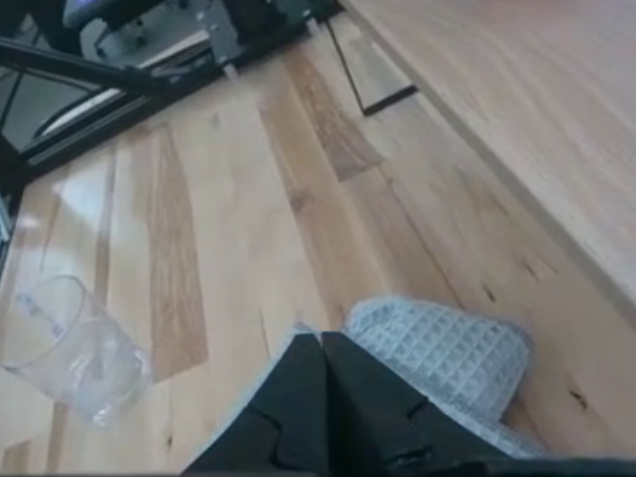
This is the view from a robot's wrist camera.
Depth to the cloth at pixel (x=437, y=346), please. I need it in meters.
Close to 0.285 m.

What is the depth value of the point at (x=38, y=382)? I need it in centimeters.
I'd estimate 33.8 cm.

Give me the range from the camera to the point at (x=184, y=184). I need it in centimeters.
I'd say 54.9 cm.

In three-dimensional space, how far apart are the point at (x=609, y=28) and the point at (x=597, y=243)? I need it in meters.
0.102 m

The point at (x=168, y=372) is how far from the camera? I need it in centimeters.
38.7 cm from the camera.

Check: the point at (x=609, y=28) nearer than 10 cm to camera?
No

